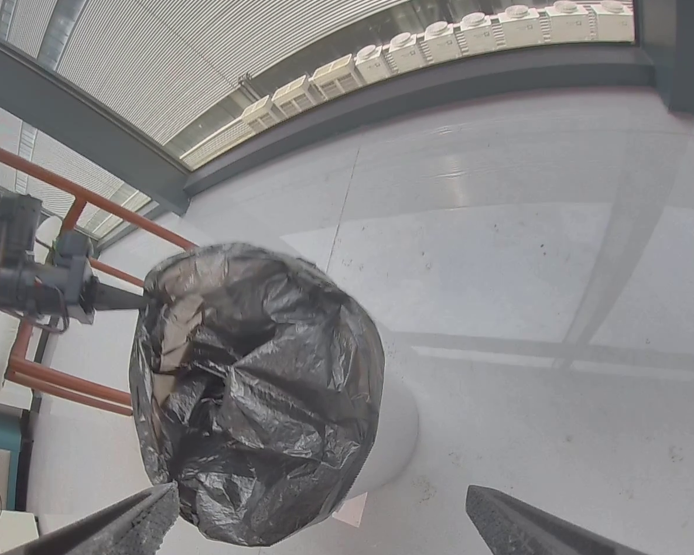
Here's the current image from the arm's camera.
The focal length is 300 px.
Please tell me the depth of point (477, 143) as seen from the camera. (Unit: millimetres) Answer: roughly 539 millimetres
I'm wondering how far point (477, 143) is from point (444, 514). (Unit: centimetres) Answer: roughly 60.3 centimetres
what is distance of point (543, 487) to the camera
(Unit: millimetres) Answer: roughly 258 millimetres
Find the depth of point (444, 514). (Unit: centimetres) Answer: roughly 29.3 centimetres
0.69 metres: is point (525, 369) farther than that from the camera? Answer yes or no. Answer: no
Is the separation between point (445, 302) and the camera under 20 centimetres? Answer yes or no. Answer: no
